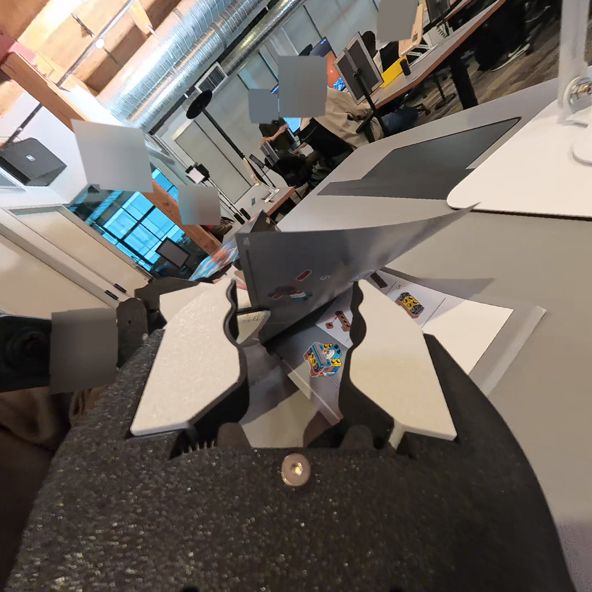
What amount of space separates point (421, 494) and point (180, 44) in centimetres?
534.3

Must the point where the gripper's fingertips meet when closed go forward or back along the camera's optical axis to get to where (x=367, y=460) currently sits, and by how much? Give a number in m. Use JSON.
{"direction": "back", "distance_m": 0.093}

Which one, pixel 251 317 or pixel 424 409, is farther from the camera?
pixel 251 317

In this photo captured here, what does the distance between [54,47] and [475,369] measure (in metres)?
5.057

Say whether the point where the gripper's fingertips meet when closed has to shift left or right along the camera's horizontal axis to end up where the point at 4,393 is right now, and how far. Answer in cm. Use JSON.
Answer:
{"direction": "left", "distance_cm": 32.7}

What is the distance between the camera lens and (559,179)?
181 millimetres

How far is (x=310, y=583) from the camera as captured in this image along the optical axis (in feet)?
0.123

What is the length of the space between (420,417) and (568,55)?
12.38 inches

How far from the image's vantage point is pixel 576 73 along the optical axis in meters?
0.199

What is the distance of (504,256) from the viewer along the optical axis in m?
0.173

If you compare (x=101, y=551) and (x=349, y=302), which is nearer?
(x=101, y=551)

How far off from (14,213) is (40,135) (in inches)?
51.49

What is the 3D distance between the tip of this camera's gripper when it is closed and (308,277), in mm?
13

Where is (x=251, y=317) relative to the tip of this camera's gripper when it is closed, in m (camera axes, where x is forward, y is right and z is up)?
(0.022, -0.029, -0.022)

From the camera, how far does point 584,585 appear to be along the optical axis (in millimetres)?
78

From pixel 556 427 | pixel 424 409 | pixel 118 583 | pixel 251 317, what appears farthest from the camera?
pixel 251 317

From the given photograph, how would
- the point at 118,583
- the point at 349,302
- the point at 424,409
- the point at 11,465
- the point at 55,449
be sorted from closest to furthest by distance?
the point at 118,583 → the point at 424,409 → the point at 349,302 → the point at 11,465 → the point at 55,449

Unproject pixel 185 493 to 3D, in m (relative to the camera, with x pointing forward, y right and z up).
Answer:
(0.046, -0.020, -0.037)

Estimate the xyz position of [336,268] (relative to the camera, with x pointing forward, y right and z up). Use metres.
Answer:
(0.155, 0.025, 0.017)

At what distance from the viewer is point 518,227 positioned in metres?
0.181

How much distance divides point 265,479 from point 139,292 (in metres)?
0.206

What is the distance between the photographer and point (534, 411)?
4.39 inches

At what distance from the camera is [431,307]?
0.585ft

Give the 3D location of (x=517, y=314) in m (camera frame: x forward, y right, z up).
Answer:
(0.142, 0.126, -0.010)

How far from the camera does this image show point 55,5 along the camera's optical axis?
204.0 centimetres

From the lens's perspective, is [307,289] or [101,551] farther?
[307,289]

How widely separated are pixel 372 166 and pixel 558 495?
55.5 centimetres
